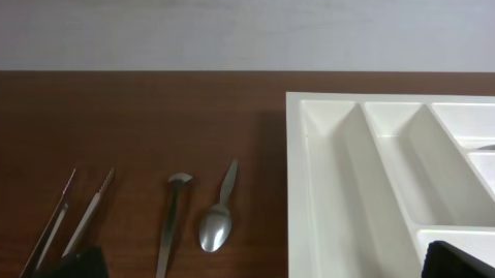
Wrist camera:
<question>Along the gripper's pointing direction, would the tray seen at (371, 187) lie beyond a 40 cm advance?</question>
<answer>Nope</answer>
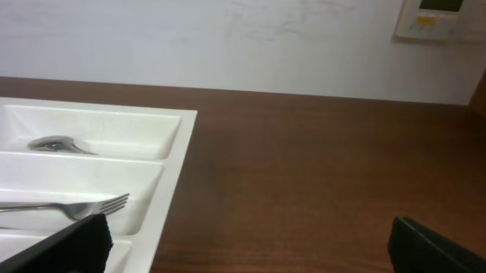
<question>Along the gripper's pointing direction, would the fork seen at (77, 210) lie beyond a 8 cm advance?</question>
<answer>Yep</answer>
